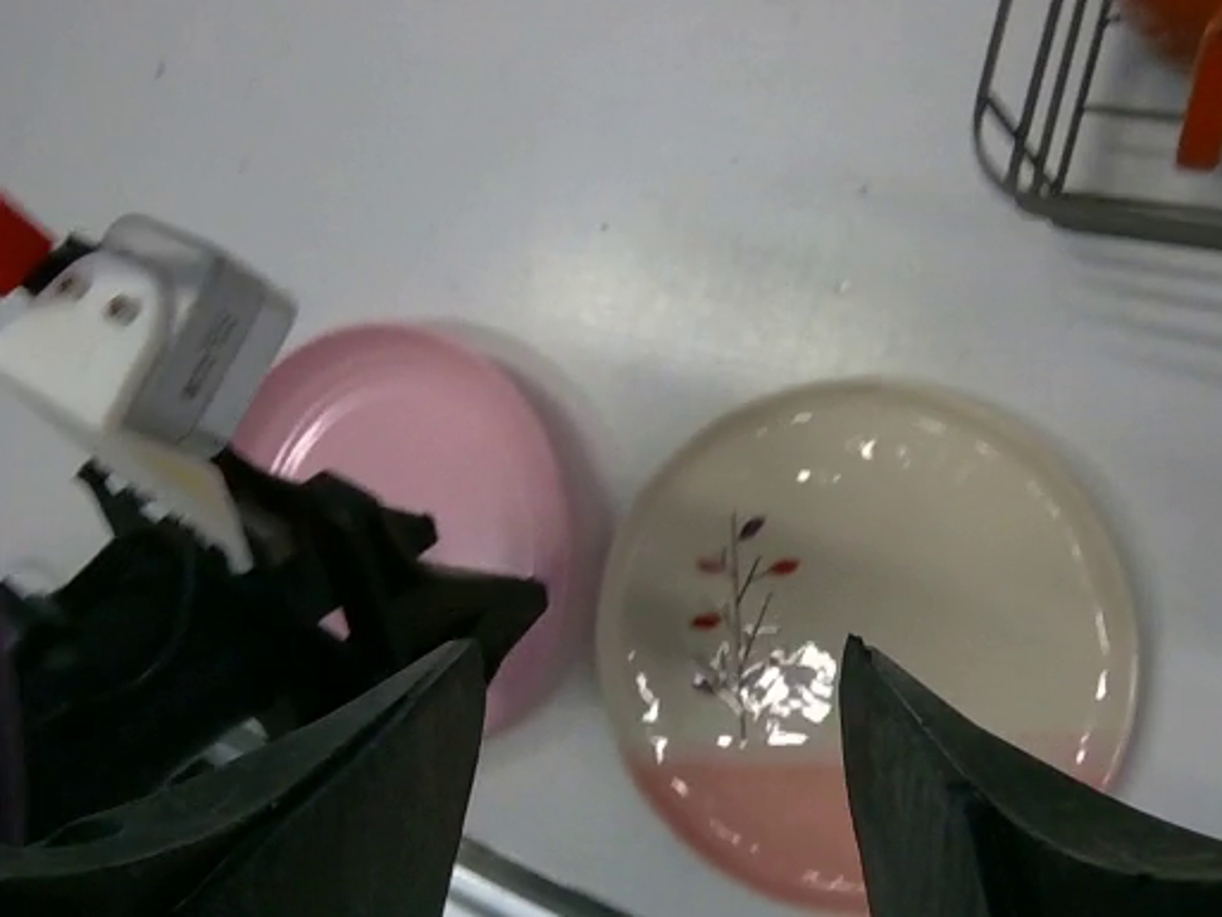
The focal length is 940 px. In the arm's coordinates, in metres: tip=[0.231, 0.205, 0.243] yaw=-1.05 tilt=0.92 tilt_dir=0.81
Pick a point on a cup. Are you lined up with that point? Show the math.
Cup: at (1220, 55)
Spot straight below the gripper: (887, 595)
Offset right in the picture ≈ 0.106 m
Offset up in the picture ≈ 0.163 m
Picture right, in the arm's axes = (cos(yaw), sin(yaw)) = (cos(-1.05), sin(-1.05)) = (0.498, -0.867)
Picture up, in the arm's axes = (-sin(yaw), cos(yaw)) = (0.867, 0.498)
Move = offset right · picture right + offset up · picture up = 0.106 · (0.498, -0.867) + 0.163 · (0.867, 0.498) = (0.194, -0.011) m
Goal = tip + move = (0.231, 0.205) + (0.194, -0.011) = (0.425, 0.194) m
Distance to move = √(0.194² + (-0.011)²) = 0.194 m
Lined up (within 0.02 m)? 0.194 ≥ 0.02, so no
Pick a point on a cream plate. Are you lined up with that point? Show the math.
Cream plate: at (908, 582)
Spot straight below the gripper: (887, 595)
Offset right in the picture ≈ 0.009 m
Offset up in the picture ≈ 0.005 m
Picture right, in the arm's axes = (cos(yaw), sin(yaw)) = (cos(-1.05), sin(-1.05)) = (0.498, -0.867)
Picture up, in the arm's axes = (-sin(yaw), cos(yaw)) = (0.867, 0.498)
Move = offset right · picture right + offset up · picture up = 0.009 · (0.498, -0.867) + 0.005 · (0.867, 0.498) = (0.009, -0.005) m
Goal = tip + move = (0.231, 0.205) + (0.009, -0.005) = (0.240, 0.200) m
Distance to move = √(0.009² + (-0.005)²) = 0.010 m
Lined up (within 0.02 m)? 0.010 < 0.02, so yes
